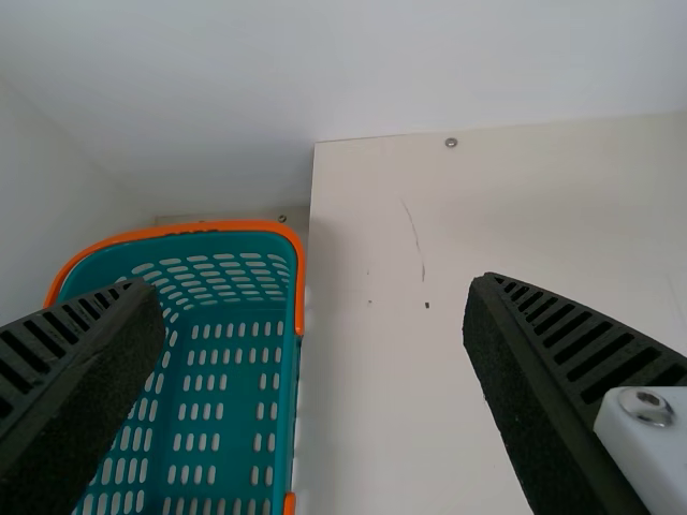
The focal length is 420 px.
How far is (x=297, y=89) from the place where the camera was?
0.471 metres

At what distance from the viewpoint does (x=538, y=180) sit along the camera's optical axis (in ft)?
1.533

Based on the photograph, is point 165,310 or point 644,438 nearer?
point 644,438

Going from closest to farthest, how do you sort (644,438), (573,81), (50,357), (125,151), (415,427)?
(644,438), (50,357), (415,427), (573,81), (125,151)

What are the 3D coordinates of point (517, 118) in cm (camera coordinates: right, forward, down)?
(20.8, 49.6, -15.8)

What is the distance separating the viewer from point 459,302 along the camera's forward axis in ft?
1.376

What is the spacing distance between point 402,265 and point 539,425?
37.3 centimetres

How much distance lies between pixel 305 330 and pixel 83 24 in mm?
377

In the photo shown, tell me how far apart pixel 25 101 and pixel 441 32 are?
479 millimetres

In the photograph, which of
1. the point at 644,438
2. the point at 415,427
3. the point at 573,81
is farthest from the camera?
the point at 573,81

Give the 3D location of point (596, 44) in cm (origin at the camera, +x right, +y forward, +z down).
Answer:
(25.0, 41.0, -20.4)

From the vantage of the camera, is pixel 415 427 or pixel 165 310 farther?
pixel 165 310

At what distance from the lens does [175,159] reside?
0.576 meters

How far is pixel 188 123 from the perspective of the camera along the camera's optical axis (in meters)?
0.521

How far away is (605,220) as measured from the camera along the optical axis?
434 mm

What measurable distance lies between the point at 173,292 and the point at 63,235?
0.155 meters

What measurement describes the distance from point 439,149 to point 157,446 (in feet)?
1.666

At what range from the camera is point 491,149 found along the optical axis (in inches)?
19.52

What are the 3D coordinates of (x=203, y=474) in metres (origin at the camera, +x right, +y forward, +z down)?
(-0.172, 0.512, 0.276)

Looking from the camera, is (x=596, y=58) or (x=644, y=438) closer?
(x=644, y=438)

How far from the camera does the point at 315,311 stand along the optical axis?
439mm

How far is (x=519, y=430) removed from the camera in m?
0.085

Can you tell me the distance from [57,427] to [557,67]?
1.662ft
